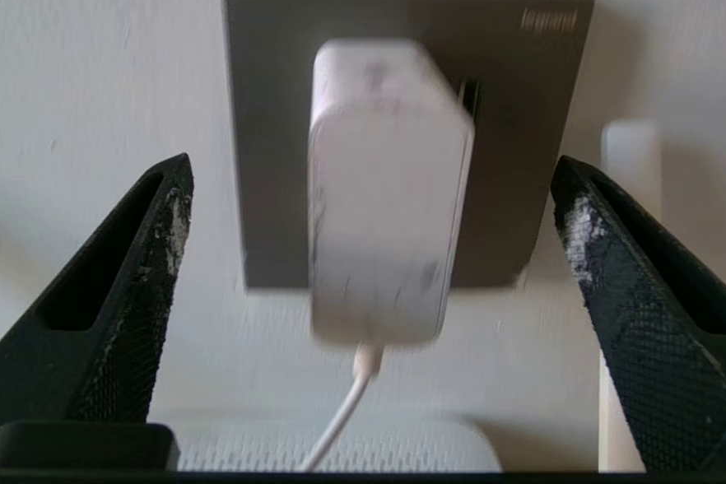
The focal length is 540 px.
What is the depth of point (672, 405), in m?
0.077
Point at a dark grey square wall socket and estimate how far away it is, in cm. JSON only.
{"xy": [501, 38], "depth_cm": 12.9}
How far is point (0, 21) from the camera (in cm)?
13.8
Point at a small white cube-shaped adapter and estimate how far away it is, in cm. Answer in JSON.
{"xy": [391, 124], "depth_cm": 9.1}
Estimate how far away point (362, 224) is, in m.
0.101
